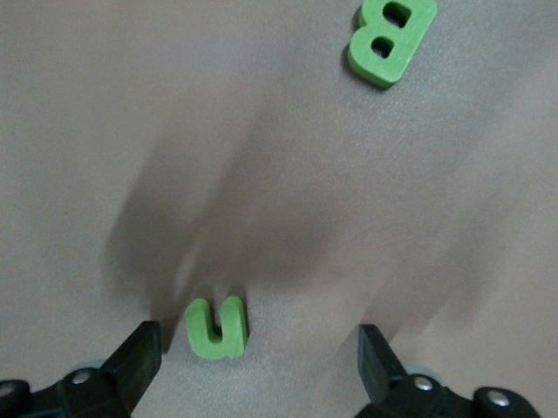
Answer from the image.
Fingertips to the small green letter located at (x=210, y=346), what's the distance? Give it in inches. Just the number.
1.3

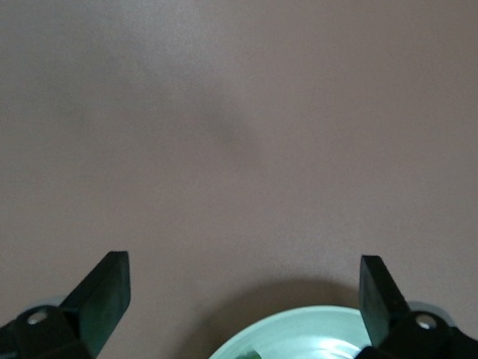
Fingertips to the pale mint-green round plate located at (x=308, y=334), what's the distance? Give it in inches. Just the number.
5.5

